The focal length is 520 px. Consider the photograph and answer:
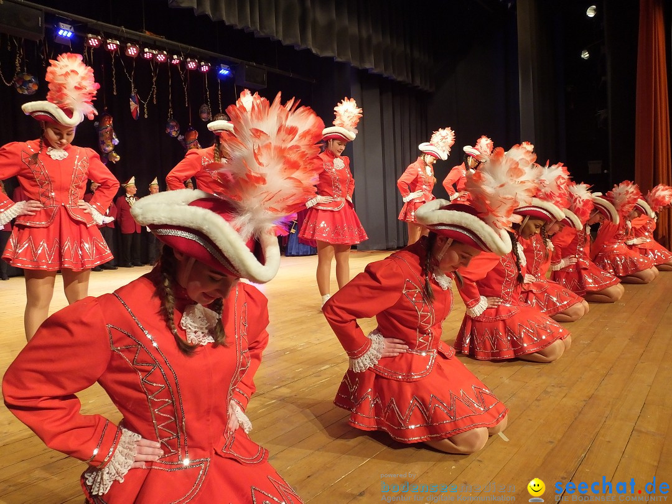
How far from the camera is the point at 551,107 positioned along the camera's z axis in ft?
27.8

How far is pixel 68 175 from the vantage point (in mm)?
2914

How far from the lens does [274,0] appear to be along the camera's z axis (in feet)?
20.8

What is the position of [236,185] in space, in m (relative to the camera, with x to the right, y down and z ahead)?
(-0.20, -0.13, 1.06)

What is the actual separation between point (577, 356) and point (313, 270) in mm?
4510

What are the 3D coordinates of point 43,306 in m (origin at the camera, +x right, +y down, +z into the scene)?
(-1.61, 0.30, 2.88)

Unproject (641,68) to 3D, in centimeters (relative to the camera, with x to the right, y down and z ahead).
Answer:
(473, -284, 812)

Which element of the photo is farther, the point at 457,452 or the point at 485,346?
the point at 485,346

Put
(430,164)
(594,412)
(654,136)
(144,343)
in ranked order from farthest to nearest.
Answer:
1. (654,136)
2. (430,164)
3. (594,412)
4. (144,343)

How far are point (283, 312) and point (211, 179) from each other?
3206mm

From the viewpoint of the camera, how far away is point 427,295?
1.95 meters

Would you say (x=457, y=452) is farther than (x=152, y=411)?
Yes

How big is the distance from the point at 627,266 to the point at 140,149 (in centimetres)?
702

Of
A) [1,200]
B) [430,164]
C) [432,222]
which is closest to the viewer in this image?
[432,222]

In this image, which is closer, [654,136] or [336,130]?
[336,130]

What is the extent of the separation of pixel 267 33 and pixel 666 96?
20.2 ft

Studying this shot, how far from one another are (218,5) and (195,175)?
2.88 m

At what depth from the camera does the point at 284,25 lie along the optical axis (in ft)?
21.6

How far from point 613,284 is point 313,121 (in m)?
4.21

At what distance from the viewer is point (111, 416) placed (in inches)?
88.6

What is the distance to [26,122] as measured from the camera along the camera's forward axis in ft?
23.2

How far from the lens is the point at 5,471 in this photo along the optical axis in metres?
1.77

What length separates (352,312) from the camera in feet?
6.13
